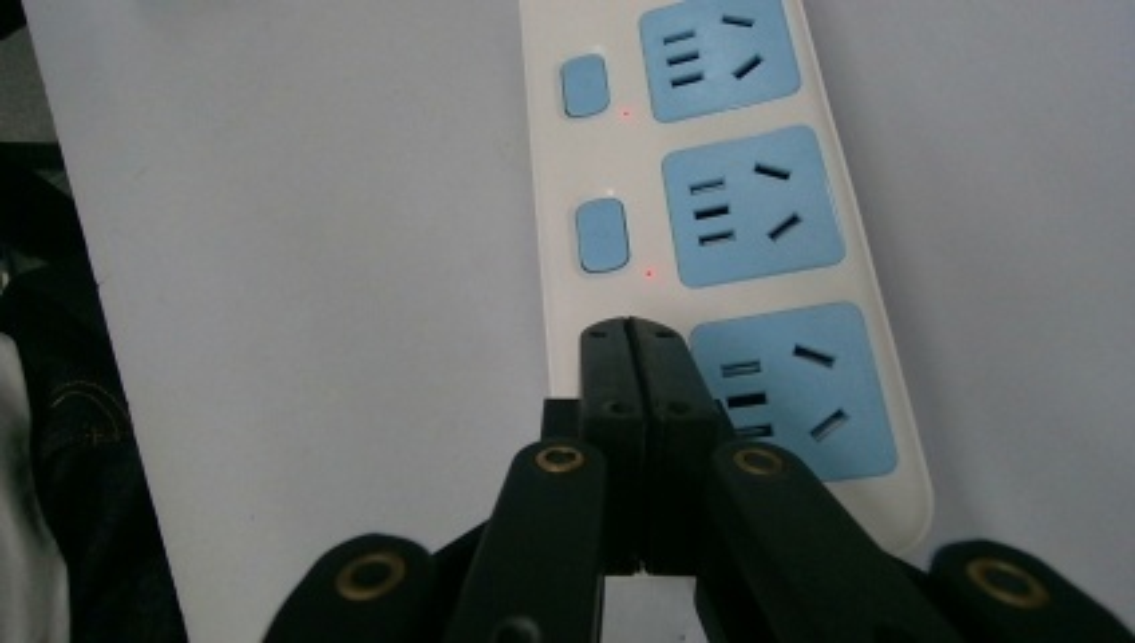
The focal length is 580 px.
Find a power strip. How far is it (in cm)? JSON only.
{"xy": [700, 223], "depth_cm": 12.6}
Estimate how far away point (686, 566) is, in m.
0.077
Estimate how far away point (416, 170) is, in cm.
18.8
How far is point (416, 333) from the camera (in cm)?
17.1
